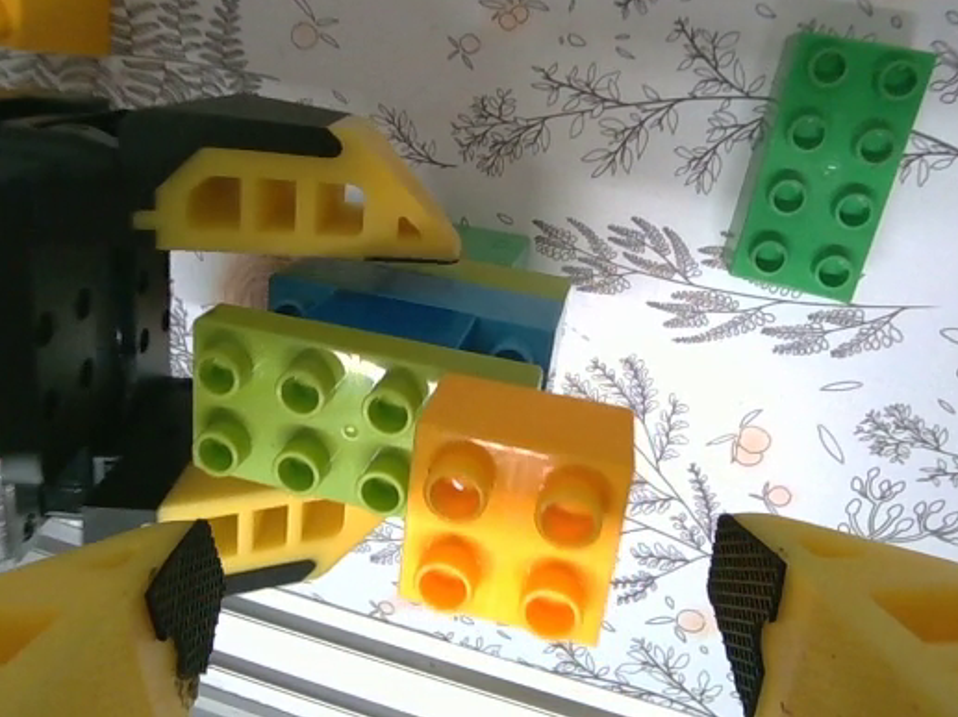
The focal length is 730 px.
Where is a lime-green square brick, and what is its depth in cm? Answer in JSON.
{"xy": [306, 406], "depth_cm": 12.8}
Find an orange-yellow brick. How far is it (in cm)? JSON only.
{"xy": [519, 469], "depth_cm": 10.2}
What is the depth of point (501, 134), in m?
0.216
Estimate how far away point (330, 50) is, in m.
0.222
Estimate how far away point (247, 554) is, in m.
0.158
